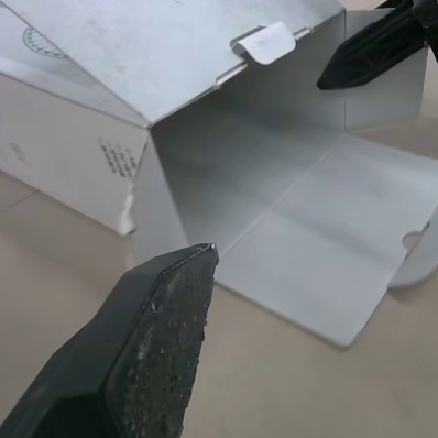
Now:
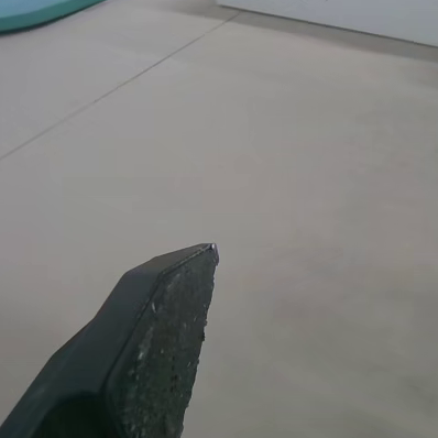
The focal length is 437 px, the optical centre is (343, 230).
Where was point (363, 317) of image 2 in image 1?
[360, 336]
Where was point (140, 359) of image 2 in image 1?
on the gripper
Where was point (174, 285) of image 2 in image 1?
on the gripper
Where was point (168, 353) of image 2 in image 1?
on the gripper
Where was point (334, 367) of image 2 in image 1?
[326, 374]
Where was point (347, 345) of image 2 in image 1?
[341, 357]
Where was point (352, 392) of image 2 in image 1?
[336, 397]
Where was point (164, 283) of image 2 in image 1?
on the gripper
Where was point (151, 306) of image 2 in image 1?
on the gripper
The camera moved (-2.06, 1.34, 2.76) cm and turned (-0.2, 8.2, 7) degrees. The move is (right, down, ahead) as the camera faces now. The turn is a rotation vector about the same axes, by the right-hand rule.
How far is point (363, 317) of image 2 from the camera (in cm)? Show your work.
Same point in image 1: (360, 336)
Lens distortion: small
Without the rotation = (360, 336) rotated by (0.2, -8.2, -7) degrees = (310, 336)
Disparity in x = 310 - 363 = -53 px
Pixels from centre = 310 - 343 = -33 px
Depth = (focal length · move right - pixels from centre · move ahead) / disparity = (437 · (-2.06) - (-33) · 2.76) / (-53) = (-900.22 - (-91.08)) / (-53) = -809.14 / (-53) = 15.3 cm
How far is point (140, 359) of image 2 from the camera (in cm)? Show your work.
Same point in image 1: it moves with the camera, so can't triangulate
Depth ≈ 6.1 cm
